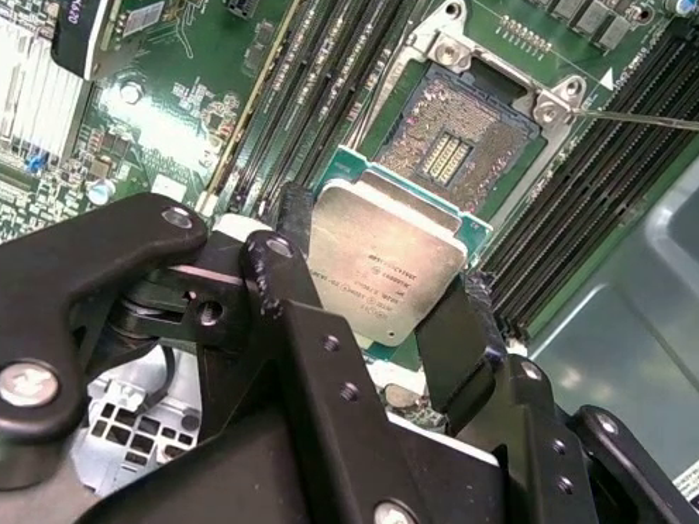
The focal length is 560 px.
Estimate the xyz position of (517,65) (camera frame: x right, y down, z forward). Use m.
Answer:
(0.063, -0.074, 0.214)

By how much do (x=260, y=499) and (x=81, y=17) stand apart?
0.424ft

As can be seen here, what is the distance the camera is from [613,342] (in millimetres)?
232

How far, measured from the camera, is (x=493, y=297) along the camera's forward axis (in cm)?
26.1

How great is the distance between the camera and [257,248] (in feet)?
0.370

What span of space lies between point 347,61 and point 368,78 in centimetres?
1.0

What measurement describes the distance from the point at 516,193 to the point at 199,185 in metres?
0.134

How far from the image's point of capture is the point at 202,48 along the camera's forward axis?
0.209 m

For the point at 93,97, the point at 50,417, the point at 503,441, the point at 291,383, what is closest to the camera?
the point at 50,417

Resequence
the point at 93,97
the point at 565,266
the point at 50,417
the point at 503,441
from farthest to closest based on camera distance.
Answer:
the point at 565,266 > the point at 93,97 > the point at 503,441 > the point at 50,417

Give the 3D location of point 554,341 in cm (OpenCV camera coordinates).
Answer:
(9.8, 3.8, 26.5)

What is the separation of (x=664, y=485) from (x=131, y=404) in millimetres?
276

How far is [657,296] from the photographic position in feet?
0.725

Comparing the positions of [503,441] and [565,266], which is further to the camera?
[565,266]

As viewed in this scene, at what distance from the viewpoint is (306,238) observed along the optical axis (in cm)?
13.1

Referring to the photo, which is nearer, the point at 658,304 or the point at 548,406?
the point at 548,406

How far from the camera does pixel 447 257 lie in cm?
14.9

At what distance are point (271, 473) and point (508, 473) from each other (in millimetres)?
44

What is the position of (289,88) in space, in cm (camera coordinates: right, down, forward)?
(-2.3, -6.6, 21.5)

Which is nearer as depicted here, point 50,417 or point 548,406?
point 50,417

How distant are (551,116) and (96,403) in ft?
0.875

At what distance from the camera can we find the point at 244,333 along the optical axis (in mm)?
111

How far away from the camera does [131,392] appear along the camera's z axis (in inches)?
12.11
